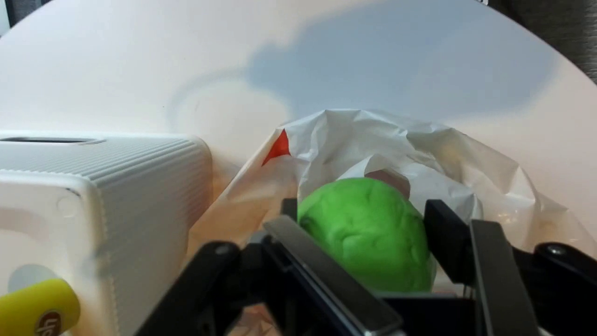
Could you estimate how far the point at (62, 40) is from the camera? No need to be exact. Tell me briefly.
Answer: 0.37 metres from the camera.
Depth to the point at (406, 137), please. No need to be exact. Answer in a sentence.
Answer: That's 0.27 metres.
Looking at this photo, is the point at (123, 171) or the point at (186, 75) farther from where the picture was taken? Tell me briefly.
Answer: Looks like the point at (186, 75).
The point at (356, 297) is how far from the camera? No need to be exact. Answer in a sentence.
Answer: The point at (356, 297) sits about 0.08 metres away.
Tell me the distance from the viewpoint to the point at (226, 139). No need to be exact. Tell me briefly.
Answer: About 0.36 metres.
